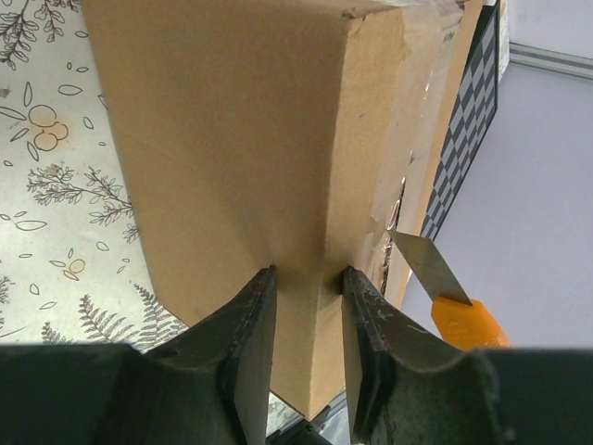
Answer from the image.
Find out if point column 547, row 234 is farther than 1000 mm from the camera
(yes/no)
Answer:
no
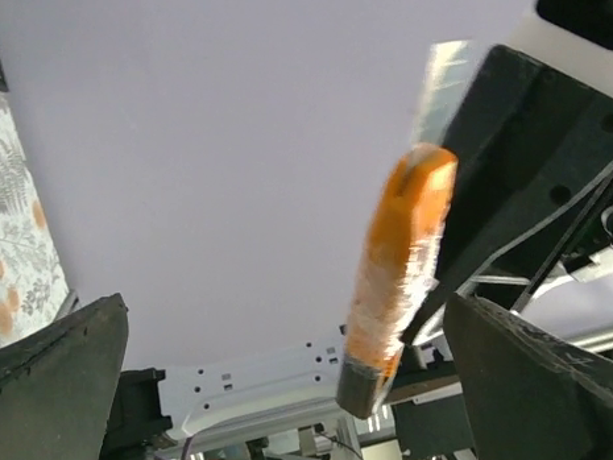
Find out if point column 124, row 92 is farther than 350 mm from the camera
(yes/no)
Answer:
yes
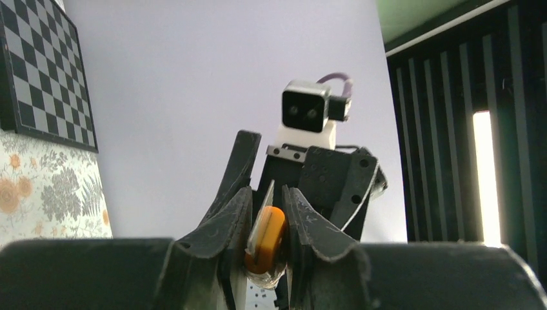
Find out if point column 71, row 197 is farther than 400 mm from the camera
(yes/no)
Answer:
yes
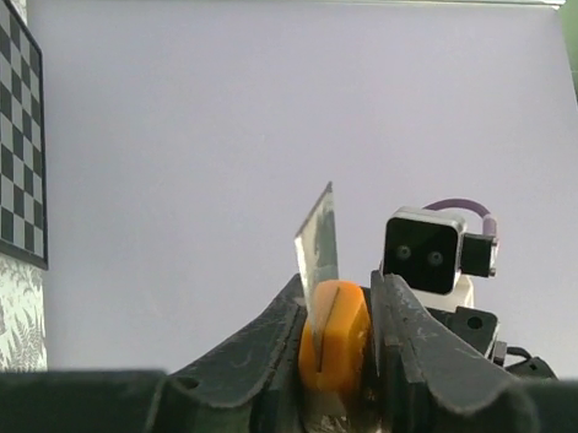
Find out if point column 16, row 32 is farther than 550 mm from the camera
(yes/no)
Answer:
yes
